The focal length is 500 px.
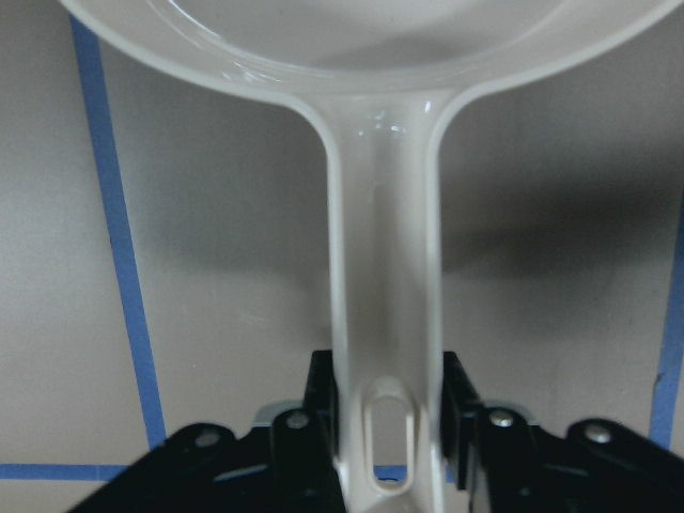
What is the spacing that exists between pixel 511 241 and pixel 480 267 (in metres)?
0.017

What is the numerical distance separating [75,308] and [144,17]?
13.0 centimetres

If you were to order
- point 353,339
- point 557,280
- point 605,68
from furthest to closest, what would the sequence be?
1. point 557,280
2. point 605,68
3. point 353,339

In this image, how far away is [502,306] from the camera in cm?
21.6

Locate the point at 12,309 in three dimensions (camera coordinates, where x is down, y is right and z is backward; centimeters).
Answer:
(2.5, -15.5, -22.8)

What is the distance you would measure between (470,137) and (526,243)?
0.164 ft

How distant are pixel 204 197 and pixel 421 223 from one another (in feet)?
0.322

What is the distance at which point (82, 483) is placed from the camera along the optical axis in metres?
0.254

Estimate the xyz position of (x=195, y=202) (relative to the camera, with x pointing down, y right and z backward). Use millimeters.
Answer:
(-22, -65, -210)

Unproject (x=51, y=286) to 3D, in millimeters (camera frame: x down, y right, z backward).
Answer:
(14, -134, -224)

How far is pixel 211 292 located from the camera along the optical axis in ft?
0.724

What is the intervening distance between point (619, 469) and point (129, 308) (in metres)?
0.200

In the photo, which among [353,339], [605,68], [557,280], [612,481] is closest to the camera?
[612,481]

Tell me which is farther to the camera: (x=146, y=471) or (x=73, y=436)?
(x=73, y=436)

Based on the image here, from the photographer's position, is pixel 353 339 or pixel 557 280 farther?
pixel 557 280

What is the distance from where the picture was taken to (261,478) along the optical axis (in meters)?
0.098

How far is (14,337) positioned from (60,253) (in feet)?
0.165

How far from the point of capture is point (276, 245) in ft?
0.700

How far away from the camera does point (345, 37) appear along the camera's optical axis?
185 millimetres

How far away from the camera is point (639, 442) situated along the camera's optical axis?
0.327ft

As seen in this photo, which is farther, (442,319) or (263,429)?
(442,319)

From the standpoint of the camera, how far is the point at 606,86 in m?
0.189

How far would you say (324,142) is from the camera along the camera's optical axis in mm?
154
